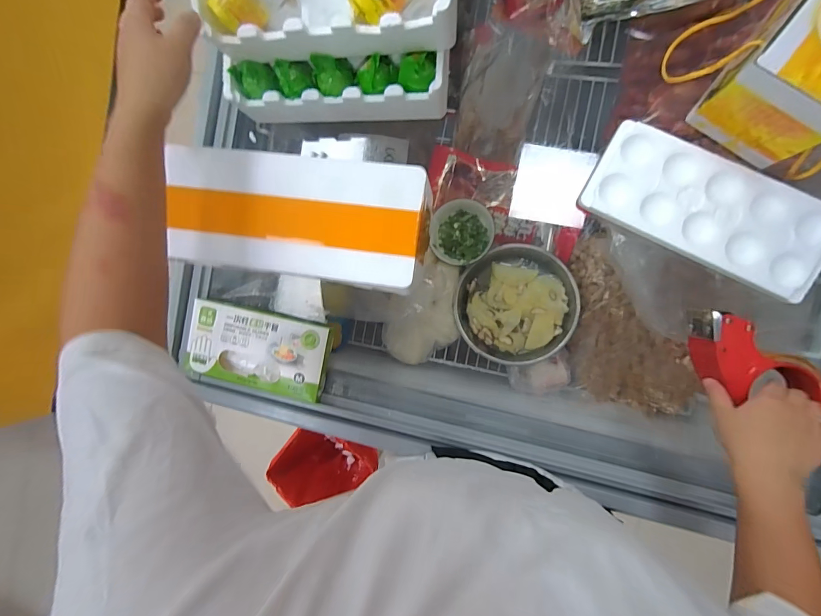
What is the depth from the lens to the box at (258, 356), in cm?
56.8
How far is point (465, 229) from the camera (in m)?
0.678
